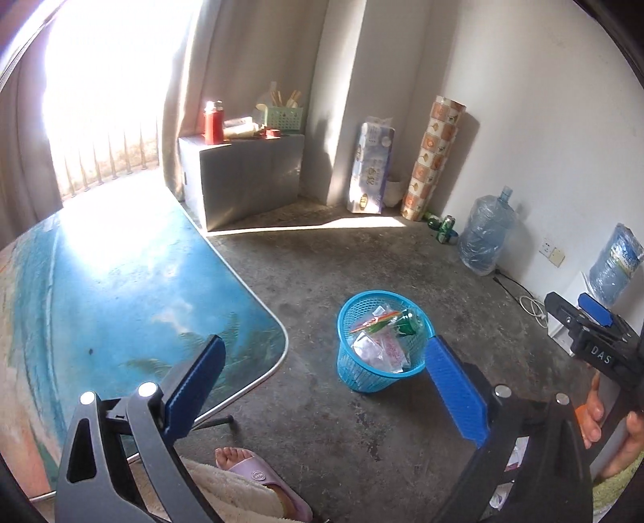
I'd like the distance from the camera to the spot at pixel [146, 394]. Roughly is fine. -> about 6 cm
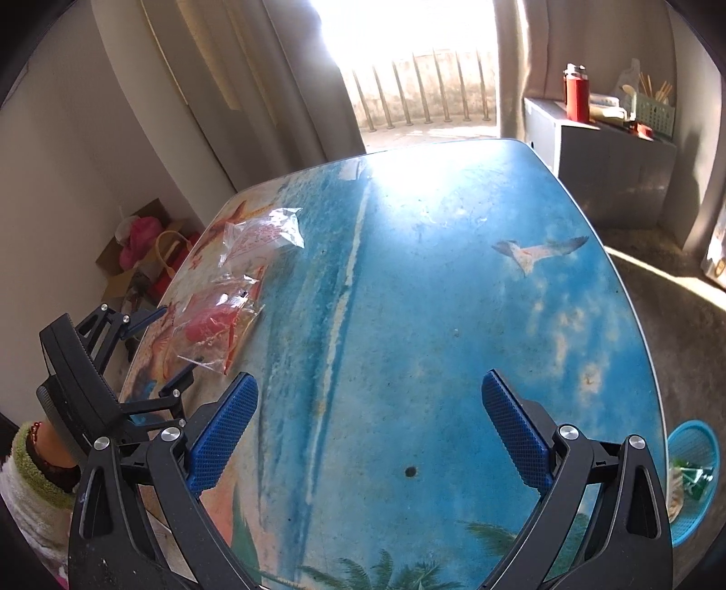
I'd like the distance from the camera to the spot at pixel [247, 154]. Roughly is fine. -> about 105 cm
